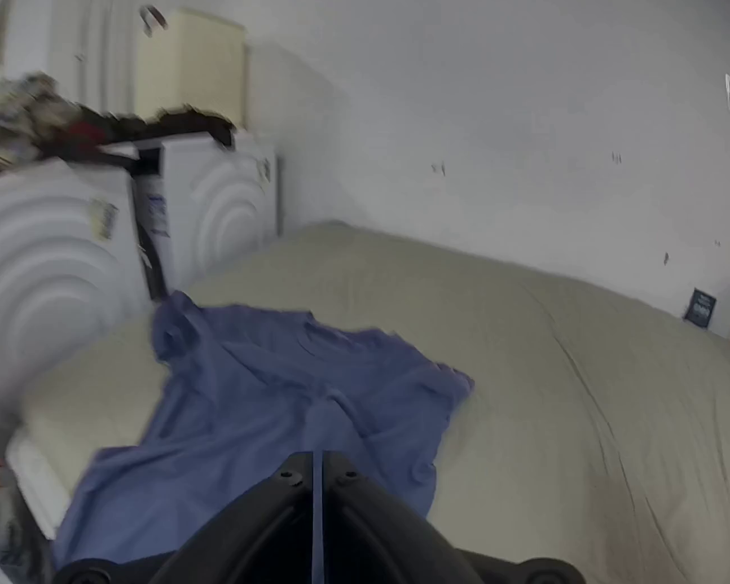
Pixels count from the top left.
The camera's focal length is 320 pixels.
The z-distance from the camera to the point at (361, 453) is 29 cm.
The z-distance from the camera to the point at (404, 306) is 58 cm.
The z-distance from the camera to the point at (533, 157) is 76 cm.
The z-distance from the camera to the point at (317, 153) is 95 cm.
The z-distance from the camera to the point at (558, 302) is 69 cm.
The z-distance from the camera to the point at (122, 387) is 32 cm.
